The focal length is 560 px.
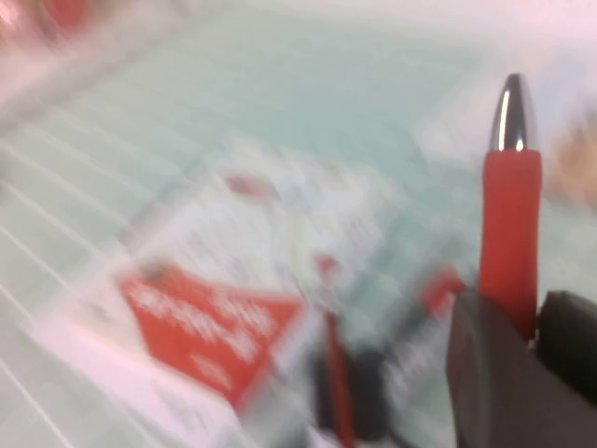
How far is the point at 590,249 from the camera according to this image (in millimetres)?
438

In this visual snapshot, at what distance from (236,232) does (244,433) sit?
207 mm

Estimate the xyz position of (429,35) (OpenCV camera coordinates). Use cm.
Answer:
(17.5, -24.6, 71.9)

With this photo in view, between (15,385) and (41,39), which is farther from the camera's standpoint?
(41,39)

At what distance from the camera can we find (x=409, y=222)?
50.0cm

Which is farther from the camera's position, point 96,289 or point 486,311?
point 96,289

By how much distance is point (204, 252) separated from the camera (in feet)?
1.696

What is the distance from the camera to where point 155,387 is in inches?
16.17

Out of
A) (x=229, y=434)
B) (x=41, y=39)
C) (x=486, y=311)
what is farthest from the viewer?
(x=41, y=39)

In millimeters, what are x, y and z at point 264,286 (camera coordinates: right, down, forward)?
(-22, 46, 467)

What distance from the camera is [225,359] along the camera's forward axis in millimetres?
408

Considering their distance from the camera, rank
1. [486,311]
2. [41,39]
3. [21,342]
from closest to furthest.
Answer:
1. [486,311]
2. [21,342]
3. [41,39]

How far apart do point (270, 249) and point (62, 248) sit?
0.223m

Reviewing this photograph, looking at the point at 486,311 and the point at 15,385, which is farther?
the point at 15,385

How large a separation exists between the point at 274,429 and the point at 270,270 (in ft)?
0.470

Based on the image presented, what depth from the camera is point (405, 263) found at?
465 mm

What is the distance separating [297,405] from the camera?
1.264ft

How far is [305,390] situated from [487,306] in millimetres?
305

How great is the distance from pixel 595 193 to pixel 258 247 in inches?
11.30

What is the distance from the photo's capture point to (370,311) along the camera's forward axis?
43.4cm

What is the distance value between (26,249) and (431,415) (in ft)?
1.428

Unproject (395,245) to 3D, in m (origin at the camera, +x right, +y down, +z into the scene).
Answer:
(0.090, 0.013, 0.484)

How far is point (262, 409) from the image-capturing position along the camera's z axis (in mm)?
384
